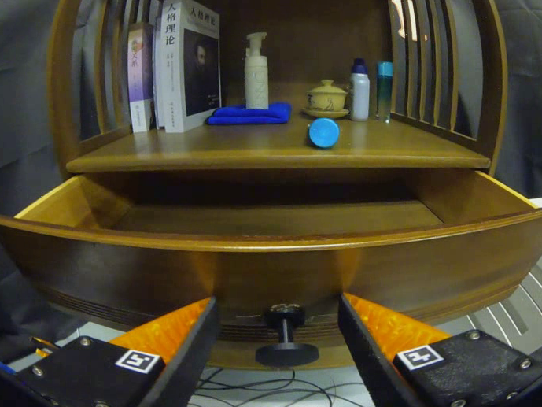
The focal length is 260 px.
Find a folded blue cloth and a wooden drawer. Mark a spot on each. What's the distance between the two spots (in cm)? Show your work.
Folded blue cloth: pixel (249, 114), depth ≈ 40.5 cm
Wooden drawer: pixel (275, 242), depth ≈ 11.9 cm
Difference in the image plane ≈ 17.5 cm
Depth difference = 40.5 − 11.9 = 28.6 cm
Total distance = √(difference in the image plane² + depth difference²) = √(17.5² + 28.6²) = 33.5 cm
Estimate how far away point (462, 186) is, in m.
0.259
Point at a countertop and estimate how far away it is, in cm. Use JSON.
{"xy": [204, 152], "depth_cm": 25.4}
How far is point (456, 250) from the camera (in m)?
0.120
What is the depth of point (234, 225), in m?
0.320
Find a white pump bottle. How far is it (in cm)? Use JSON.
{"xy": [256, 73], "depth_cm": 42.2}
